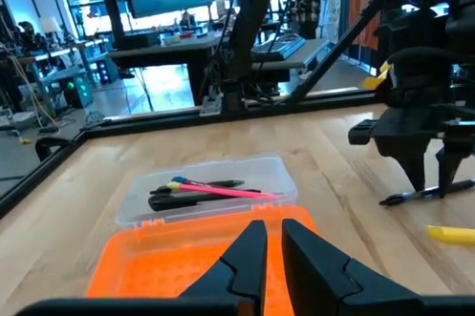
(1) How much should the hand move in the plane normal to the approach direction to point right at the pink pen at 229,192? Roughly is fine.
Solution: left by 0.03 m and down by 0.10 m
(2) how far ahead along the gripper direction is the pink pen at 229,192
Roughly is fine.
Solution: approx. 0.28 m
